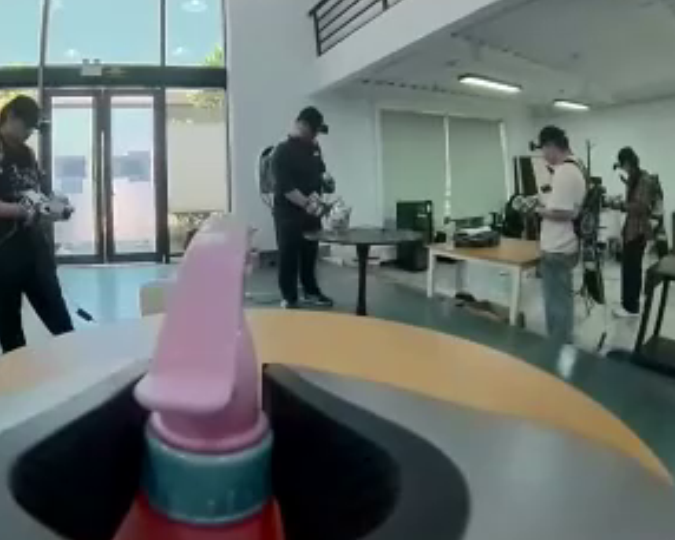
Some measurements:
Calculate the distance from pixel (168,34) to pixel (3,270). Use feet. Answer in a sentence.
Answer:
Taking depth into account, pixel (168,34) and pixel (3,270) are 11.9 feet apart.
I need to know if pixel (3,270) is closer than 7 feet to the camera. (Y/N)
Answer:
Y
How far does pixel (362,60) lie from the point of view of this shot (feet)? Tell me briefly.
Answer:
The image puts pixel (362,60) at a depth of 10.6 feet.
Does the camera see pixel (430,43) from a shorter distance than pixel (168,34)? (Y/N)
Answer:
Y
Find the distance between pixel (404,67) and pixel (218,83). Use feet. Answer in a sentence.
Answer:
The direct distance between pixel (404,67) and pixel (218,83) works out to 7.3 feet.
